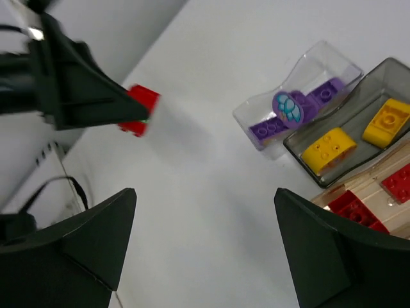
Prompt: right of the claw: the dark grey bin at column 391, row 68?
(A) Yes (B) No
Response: (A)

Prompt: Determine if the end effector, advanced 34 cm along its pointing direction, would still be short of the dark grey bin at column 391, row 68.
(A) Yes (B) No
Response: (B)

